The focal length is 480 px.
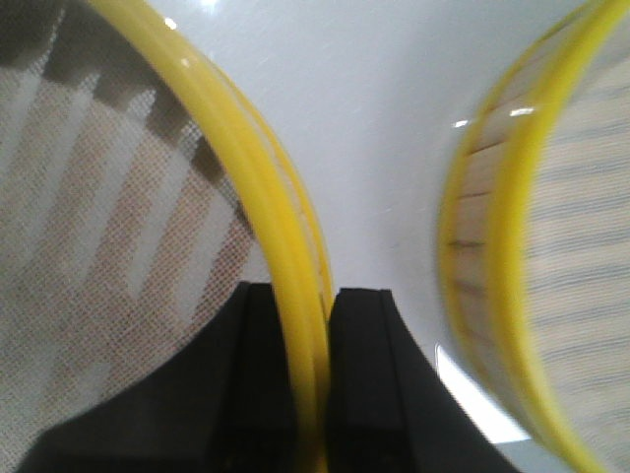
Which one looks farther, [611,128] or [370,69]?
[370,69]

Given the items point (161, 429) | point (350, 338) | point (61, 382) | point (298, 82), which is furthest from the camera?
point (298, 82)

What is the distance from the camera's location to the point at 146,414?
6.8 cm

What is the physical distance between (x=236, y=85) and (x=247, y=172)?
139mm

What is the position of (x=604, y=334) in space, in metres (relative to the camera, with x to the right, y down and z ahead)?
(0.115, 0.048, 0.194)

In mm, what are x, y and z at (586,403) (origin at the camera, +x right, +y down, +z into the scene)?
(108, 75, 194)

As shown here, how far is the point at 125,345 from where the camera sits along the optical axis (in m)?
0.18

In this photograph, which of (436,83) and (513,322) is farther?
(436,83)

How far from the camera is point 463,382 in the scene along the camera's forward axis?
208 mm

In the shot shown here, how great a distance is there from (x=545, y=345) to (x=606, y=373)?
0.03 m

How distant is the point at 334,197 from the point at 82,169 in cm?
10.2

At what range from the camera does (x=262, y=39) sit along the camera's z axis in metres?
0.21

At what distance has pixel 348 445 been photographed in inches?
2.83

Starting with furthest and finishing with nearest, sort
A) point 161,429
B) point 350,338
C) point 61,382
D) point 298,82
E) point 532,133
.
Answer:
point 298,82, point 61,382, point 532,133, point 350,338, point 161,429

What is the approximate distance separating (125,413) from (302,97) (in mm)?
170

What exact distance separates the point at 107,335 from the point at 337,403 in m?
0.13

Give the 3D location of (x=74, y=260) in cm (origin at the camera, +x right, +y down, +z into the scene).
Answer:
(-9.1, 1.7, 18.2)

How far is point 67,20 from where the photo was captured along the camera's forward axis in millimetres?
180

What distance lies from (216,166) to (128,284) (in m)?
0.06

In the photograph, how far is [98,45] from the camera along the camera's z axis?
179 mm

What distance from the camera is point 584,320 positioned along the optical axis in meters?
0.19

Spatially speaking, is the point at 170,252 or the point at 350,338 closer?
the point at 350,338

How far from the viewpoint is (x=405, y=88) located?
0.717ft
